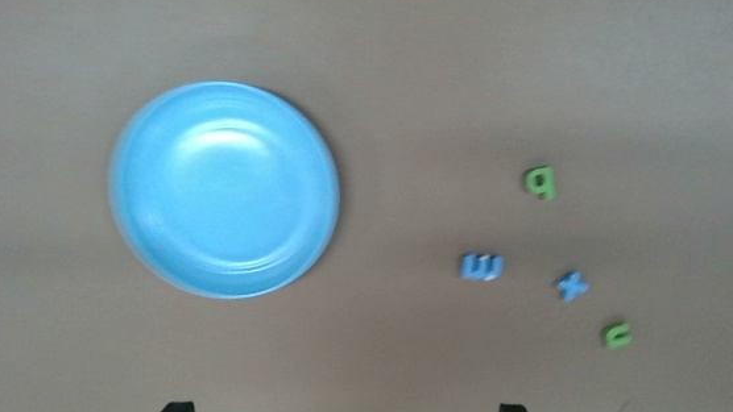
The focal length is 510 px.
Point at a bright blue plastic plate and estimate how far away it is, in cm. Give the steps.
Pixel: (226, 187)
Edge pixels: (111, 190), (338, 190)
Size in pixels = 338 − 111 = 227 px
Physical size ≈ 20.2 cm
Distance from the camera = focal length × physical size / size in pixels = 510 × 20.2 / 227 = 45.4 cm
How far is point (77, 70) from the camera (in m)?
0.453
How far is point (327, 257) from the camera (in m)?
0.508
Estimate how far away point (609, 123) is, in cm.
48.4
